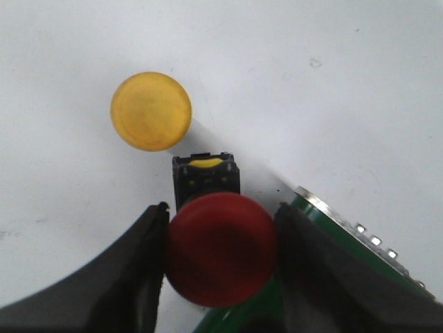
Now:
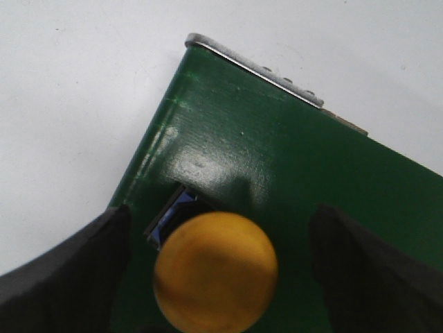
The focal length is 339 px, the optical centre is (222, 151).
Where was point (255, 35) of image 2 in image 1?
[341, 155]
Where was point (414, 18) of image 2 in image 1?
out of view
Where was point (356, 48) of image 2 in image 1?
[428, 181]
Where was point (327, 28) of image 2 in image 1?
[407, 159]
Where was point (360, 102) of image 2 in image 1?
[420, 232]
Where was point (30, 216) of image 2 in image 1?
hidden
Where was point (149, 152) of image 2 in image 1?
hidden
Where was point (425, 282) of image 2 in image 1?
on the gripper
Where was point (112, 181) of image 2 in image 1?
hidden
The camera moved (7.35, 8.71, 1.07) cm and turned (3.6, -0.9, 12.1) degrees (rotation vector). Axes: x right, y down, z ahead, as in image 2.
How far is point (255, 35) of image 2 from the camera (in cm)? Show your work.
Match in image 1: (341, 155)
Lens distortion: small
Without the rotation = (341, 155) rotated by (-3.6, 0.9, -12.1) degrees = (347, 150)
Shift in y = 150 - 35 = 115 px
Pixels from centre = 150 - 151 = -1 px
Depth = (focal length * move down - pixels from centre * move ahead) / shift = (339 * 8.71 - (-1) * 1.07) / 115 = (2952.69 - (-1.07)) / 115 = 2953.76 / 115 = 25.7 cm
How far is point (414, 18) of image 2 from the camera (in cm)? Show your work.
Match in image 1: out of view, so can't triangulate
Depth by eye ~ 28.1 cm
